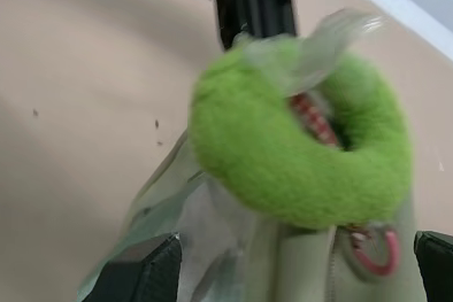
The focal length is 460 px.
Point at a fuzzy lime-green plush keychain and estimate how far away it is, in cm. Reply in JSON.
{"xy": [250, 140], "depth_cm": 10.3}
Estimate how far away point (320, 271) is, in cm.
11.3
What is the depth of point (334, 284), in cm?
11.4
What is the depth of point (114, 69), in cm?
32.9
